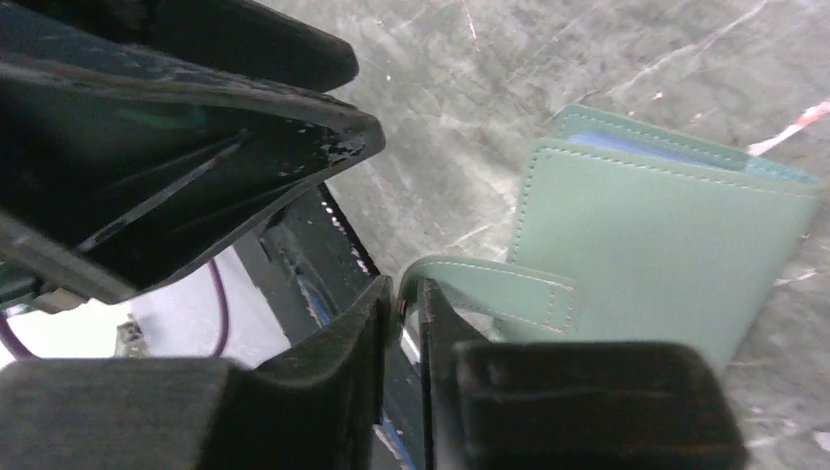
Lining my fingers up with the strap takes a sideways move of 35 mm to the right.
